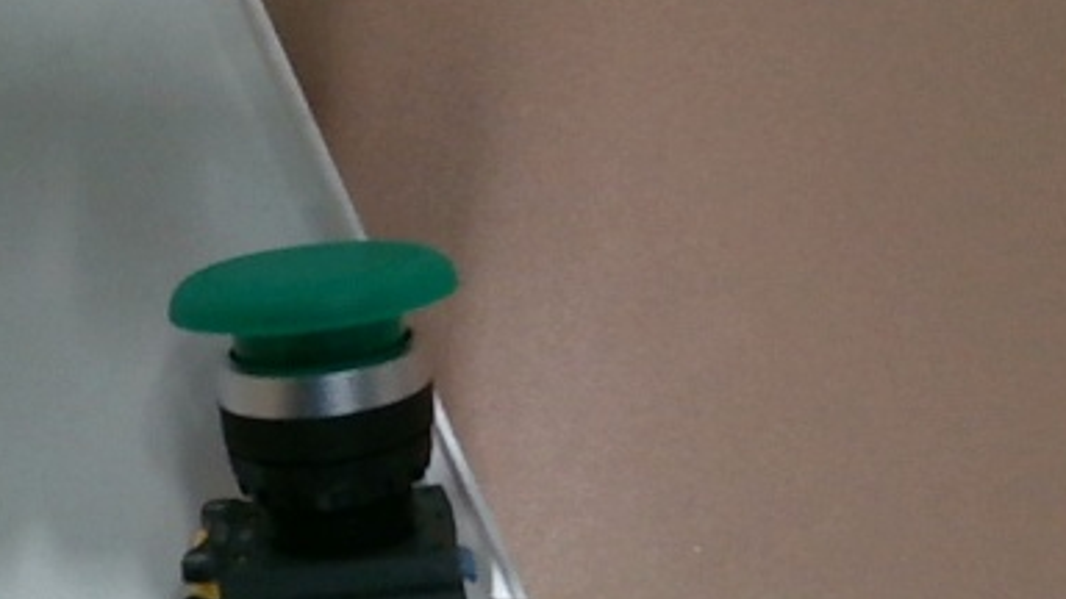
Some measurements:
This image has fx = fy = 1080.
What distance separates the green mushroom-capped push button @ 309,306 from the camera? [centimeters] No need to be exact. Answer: The camera sees the green mushroom-capped push button @ 309,306 at a depth of 15 cm.
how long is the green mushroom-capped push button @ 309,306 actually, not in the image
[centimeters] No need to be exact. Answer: The overall length of the green mushroom-capped push button @ 309,306 works out to 4 cm.
